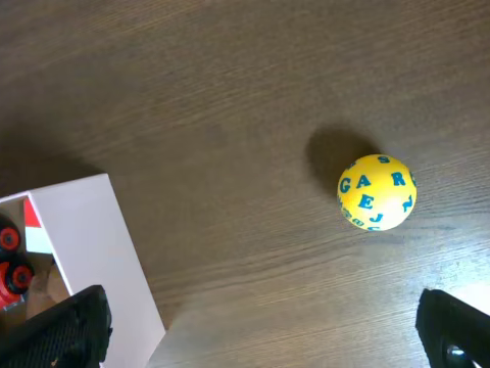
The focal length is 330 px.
- the ball @ [376, 197] - width: 6.2 centimetres
- the ball @ [376, 197] depth (from camera): 26.1 centimetres
